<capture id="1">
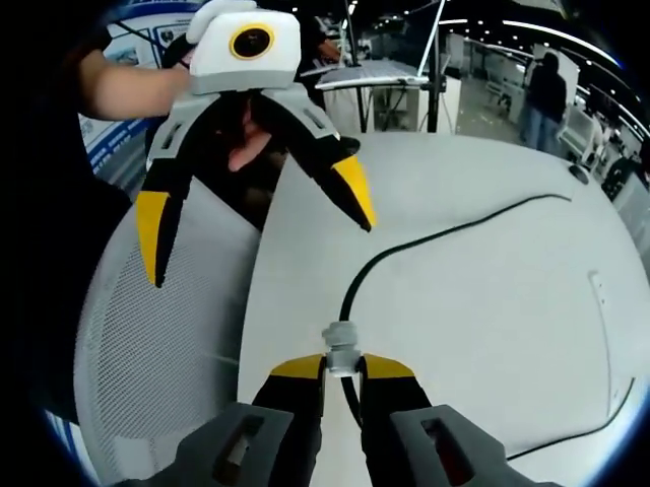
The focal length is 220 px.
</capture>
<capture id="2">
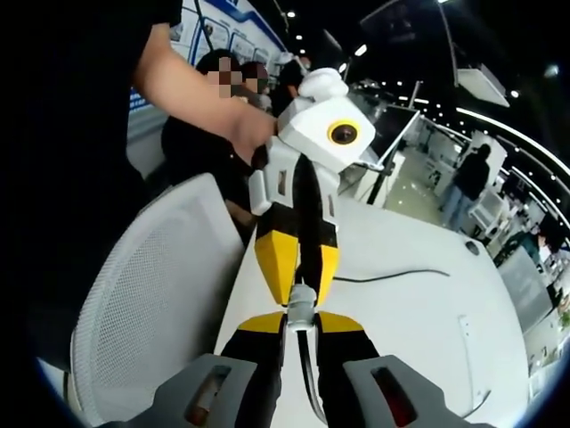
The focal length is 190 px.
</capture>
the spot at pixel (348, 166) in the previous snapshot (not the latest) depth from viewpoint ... 13.1 cm.
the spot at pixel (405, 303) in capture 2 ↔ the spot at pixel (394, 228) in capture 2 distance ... 28.9 cm.
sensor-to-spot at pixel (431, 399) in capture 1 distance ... 15.7 cm.
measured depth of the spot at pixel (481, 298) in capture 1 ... 20.7 cm.
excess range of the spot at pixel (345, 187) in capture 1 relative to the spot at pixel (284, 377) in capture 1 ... 5.5 cm.
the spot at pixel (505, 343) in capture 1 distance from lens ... 16.9 cm.
